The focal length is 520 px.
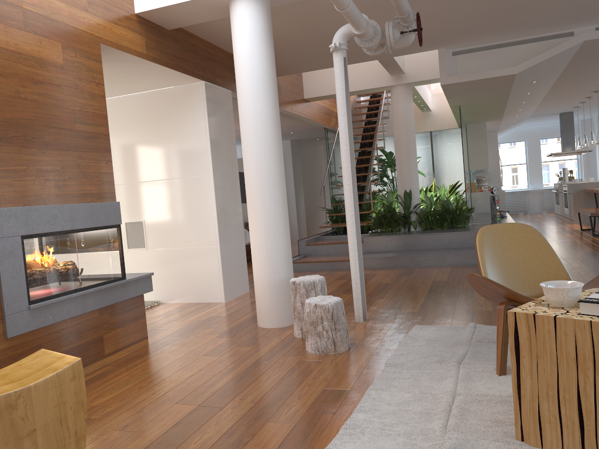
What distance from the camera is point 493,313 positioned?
13.1 feet

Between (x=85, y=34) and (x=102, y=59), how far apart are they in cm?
55

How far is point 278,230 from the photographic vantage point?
4.10m

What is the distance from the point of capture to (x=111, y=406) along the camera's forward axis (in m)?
2.73

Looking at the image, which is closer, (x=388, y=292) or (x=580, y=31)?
(x=388, y=292)

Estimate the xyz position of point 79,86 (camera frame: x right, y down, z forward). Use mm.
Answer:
(-1523, -955, 3596)

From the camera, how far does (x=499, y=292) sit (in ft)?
8.99

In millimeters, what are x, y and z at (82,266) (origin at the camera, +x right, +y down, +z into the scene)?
(-1469, 287, 3517)

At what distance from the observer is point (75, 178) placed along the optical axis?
138 inches

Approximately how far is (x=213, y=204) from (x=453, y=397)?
11.4 ft

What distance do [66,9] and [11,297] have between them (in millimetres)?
1966

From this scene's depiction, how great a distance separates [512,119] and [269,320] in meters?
9.48

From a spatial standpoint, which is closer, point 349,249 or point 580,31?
point 349,249

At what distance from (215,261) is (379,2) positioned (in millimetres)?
2952

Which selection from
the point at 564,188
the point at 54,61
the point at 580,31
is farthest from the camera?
the point at 564,188

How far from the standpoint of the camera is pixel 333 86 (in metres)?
8.07

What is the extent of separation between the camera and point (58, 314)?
3.27 metres

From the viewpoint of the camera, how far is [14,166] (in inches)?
120

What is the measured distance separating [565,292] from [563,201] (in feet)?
36.7

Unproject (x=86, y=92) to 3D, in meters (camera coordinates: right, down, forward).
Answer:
(-1.50, -0.93, 3.66)

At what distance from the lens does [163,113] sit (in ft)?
17.9

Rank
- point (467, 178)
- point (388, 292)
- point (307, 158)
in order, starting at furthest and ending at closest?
point (307, 158), point (467, 178), point (388, 292)

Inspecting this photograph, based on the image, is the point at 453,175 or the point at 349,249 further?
the point at 453,175
